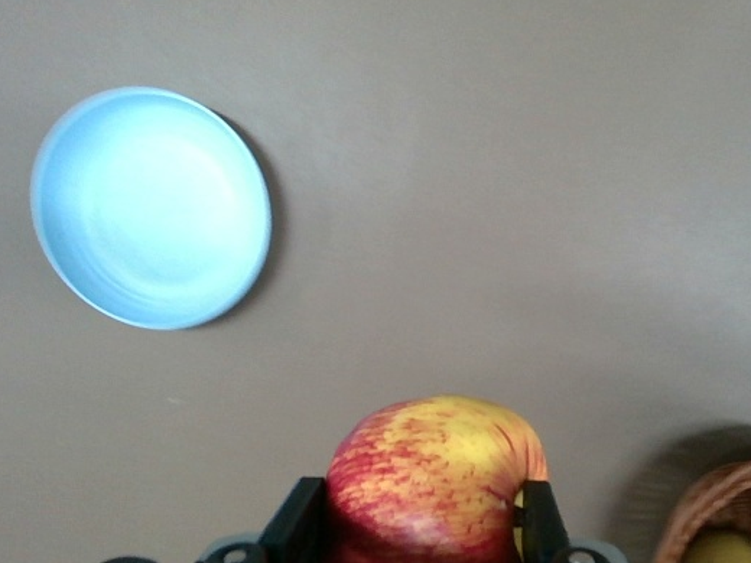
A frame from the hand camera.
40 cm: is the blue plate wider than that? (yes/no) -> no
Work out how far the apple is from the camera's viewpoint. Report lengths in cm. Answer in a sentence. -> As far as I can tell, the apple is 13.3 cm from the camera.
